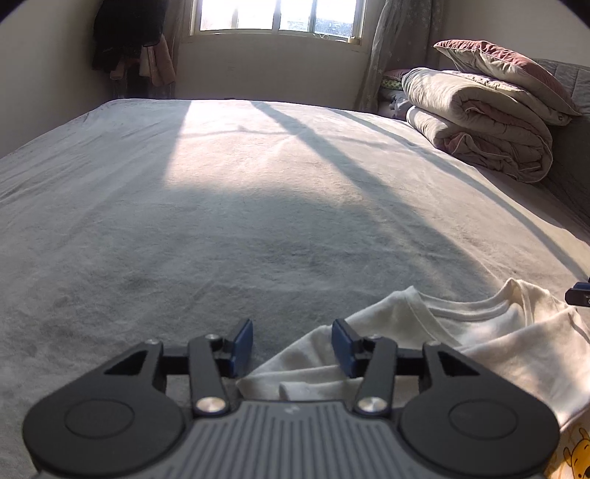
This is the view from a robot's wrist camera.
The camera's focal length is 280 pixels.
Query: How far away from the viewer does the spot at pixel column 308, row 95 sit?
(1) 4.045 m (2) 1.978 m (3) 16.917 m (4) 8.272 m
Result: (2)
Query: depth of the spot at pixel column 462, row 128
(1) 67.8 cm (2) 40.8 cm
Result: (1)
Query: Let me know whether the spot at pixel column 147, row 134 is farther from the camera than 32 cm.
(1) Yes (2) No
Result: (1)
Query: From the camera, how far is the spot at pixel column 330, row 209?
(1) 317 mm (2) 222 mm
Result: (1)
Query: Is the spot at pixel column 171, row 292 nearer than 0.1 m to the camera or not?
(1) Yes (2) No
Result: (2)
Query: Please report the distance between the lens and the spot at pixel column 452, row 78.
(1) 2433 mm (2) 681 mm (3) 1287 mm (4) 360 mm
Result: (2)
